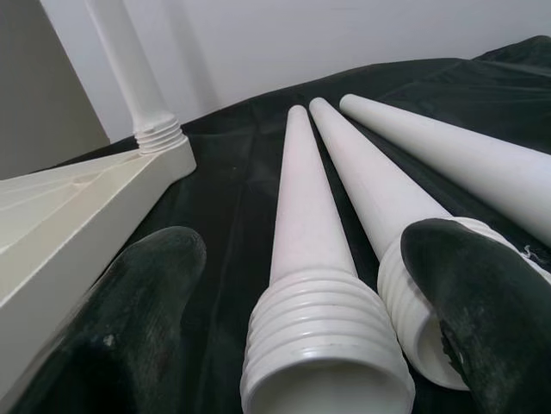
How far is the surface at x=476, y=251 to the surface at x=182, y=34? about 0.580 meters
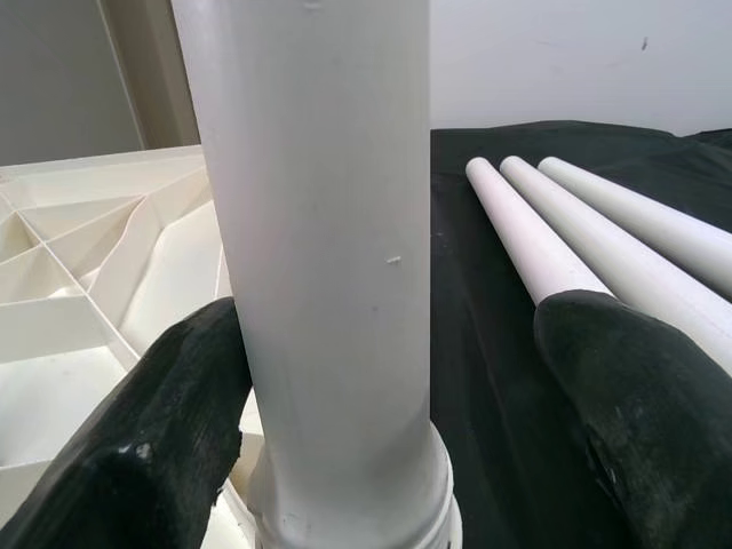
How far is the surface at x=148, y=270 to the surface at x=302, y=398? about 0.288 meters
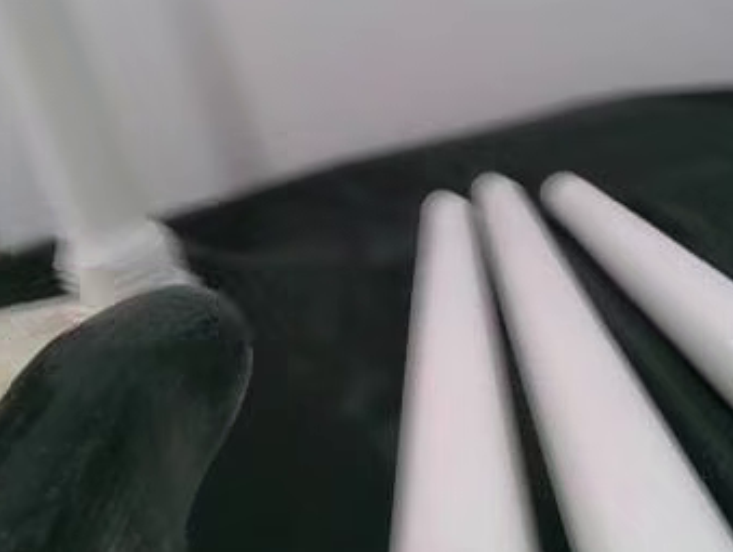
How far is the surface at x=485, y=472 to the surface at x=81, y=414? about 0.179 meters
